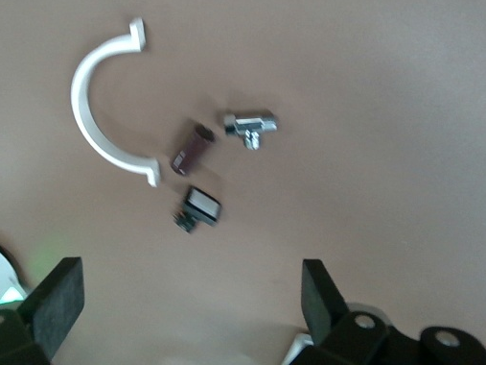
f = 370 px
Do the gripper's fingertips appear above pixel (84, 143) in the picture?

No

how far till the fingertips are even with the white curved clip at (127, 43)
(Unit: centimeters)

Roughly 24.8 cm

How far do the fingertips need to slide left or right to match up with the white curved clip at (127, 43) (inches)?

3.4 in to the left

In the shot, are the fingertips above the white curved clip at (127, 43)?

No

